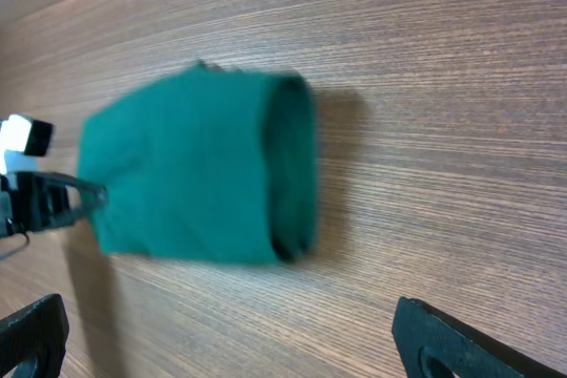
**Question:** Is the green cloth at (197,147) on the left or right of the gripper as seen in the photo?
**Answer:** Left.

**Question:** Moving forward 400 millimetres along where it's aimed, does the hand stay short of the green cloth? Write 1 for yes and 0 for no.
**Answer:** 0

